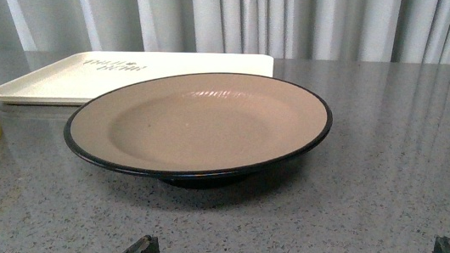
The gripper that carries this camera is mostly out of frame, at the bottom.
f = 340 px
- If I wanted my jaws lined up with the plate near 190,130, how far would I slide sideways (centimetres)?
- 8.1 centimetres to the left
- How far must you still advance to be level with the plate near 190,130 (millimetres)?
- 240 millimetres
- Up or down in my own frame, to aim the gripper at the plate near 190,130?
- down
